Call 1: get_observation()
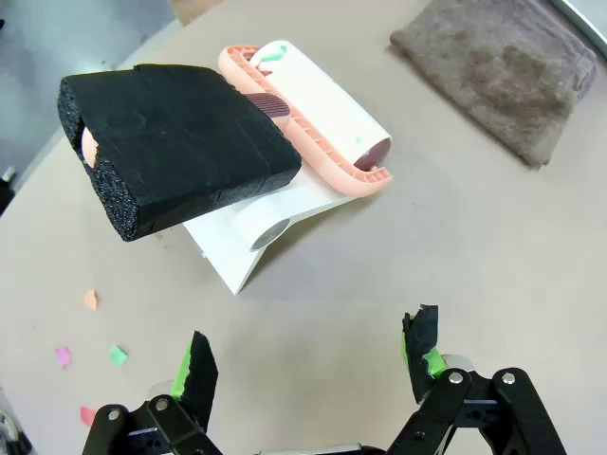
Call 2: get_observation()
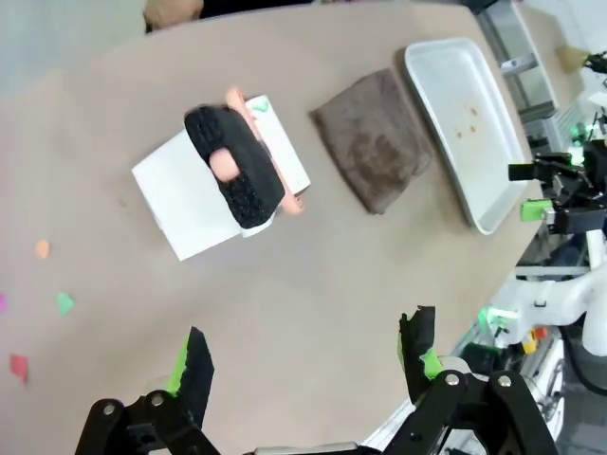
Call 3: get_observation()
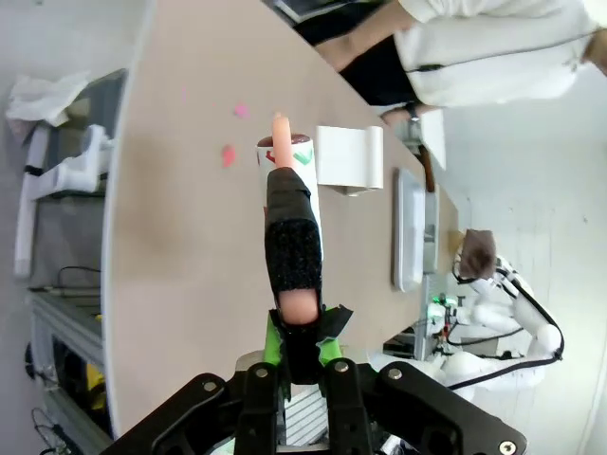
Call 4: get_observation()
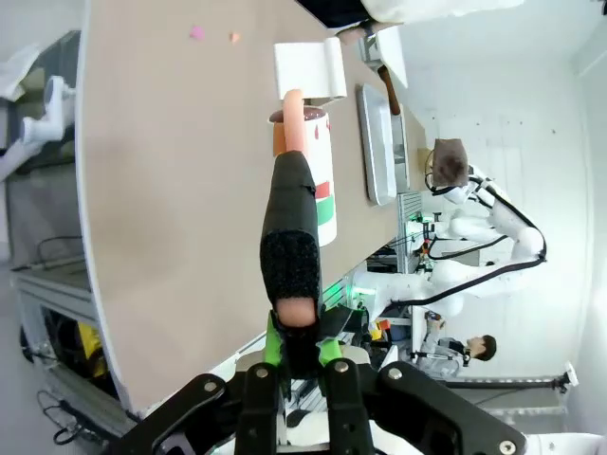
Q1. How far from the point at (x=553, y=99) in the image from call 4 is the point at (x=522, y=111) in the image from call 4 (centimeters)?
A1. 42.2

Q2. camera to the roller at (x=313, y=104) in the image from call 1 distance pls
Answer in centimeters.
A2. 19.1

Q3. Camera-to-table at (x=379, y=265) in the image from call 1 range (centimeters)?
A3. 23.5

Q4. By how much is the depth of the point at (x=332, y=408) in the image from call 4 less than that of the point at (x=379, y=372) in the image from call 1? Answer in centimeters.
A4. 13.6

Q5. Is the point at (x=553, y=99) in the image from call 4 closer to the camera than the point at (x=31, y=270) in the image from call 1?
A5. No

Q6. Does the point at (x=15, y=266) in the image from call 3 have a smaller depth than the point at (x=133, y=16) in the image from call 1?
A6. Yes

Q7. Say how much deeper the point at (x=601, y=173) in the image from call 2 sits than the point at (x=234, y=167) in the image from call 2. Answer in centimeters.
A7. 7.6

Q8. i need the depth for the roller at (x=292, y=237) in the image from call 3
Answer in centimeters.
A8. 11.2

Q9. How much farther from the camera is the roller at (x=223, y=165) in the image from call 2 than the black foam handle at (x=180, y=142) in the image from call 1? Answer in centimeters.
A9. 8.0

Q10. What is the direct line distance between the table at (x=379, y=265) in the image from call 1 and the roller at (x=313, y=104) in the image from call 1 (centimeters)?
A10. 11.7

